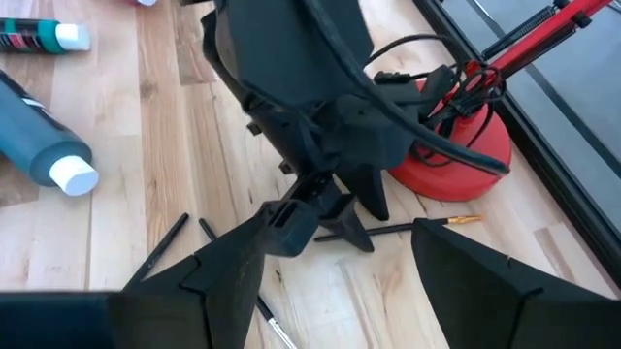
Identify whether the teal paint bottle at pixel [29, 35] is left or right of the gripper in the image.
Left for the teal paint bottle at pixel [29, 35].

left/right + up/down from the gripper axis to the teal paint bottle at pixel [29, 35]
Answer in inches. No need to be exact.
The gripper should go 12 in left and 3 in up.

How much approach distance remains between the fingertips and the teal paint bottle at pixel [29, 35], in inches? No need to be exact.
Around 11 in forward.

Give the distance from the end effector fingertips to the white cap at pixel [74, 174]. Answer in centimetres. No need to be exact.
Something like 25 cm.

